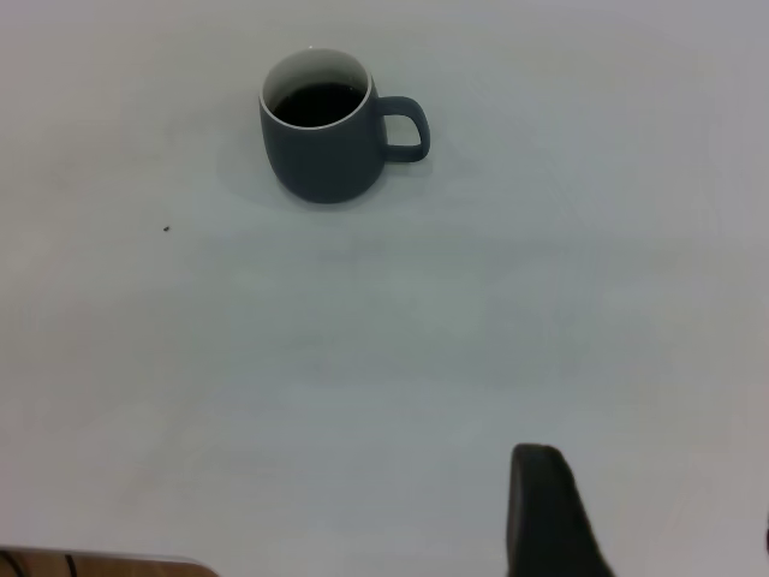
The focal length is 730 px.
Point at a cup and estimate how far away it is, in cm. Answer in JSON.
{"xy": [327, 162], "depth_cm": 53.5}
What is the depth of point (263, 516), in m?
0.460
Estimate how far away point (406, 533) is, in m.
0.450
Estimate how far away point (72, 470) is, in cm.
47.9
